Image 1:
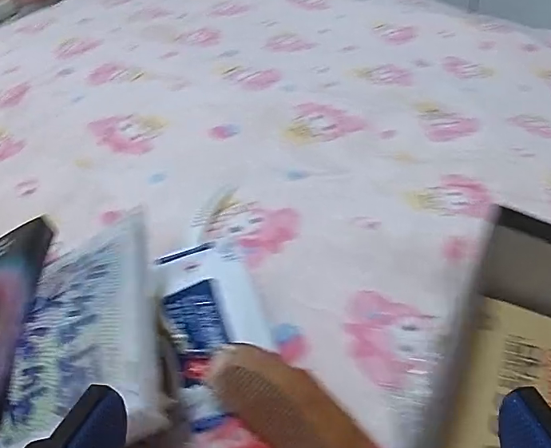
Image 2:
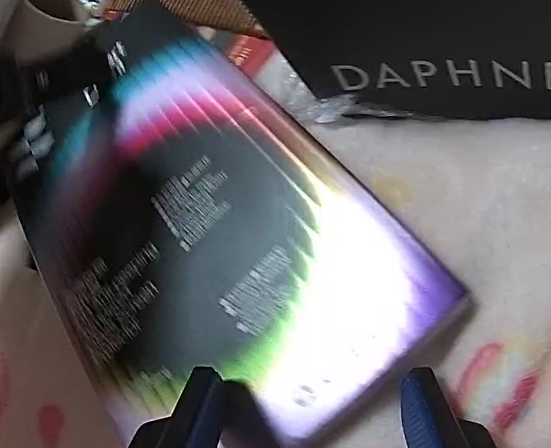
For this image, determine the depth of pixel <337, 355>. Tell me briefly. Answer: Estimated at 11.6 cm.
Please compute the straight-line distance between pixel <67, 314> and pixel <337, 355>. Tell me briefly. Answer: Looks like 9.6 cm.
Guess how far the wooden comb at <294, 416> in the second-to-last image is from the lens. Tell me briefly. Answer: It's roughly 27.7 cm from the lens.
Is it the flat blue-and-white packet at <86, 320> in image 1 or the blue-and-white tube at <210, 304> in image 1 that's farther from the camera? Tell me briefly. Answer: Probably the blue-and-white tube.
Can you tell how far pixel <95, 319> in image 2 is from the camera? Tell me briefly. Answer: 15.0 cm from the camera.
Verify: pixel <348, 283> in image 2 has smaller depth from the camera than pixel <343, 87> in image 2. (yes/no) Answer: yes
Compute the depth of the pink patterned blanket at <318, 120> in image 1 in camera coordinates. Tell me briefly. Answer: It's about 57.4 cm away.
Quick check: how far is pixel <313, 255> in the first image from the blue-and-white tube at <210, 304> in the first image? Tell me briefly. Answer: Somewhere around 10.1 cm.
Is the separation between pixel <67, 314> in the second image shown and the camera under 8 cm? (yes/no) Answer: no
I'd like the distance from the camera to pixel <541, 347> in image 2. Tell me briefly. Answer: Approximately 9.7 cm.
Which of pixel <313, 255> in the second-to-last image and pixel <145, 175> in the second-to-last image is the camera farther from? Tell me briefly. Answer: Looks like pixel <145, 175> in the second-to-last image.
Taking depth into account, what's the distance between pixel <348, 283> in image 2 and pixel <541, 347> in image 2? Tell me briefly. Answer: About 5.0 cm, straight-line.
